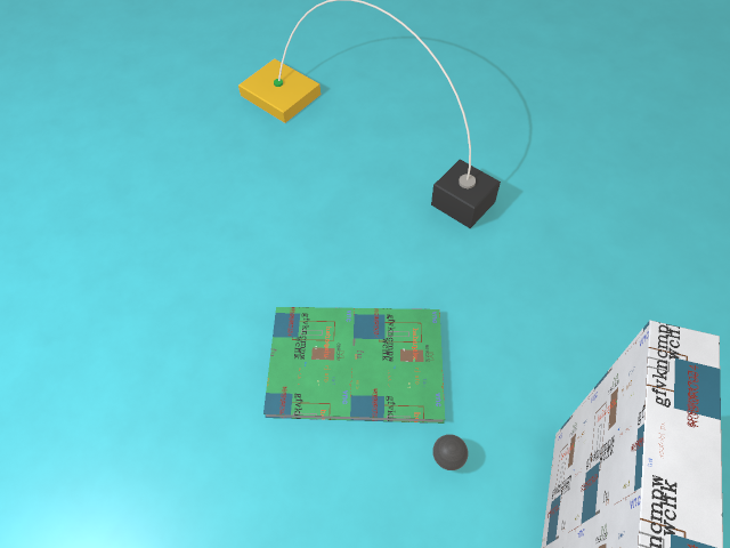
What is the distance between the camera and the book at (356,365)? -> The book at (356,365) sits about 31.5 in away.
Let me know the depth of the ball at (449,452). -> I'd say 28.0 in.
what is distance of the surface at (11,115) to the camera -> The camera is 43.7 in from the surface at (11,115).
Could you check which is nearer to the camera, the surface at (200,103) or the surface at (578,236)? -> The surface at (578,236), it seems.
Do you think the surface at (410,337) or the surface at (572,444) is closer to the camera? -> Should be the surface at (572,444).
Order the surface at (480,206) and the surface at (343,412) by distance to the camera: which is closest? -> The surface at (343,412) is nearer.
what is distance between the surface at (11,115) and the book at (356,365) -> Just about 33.8 in.
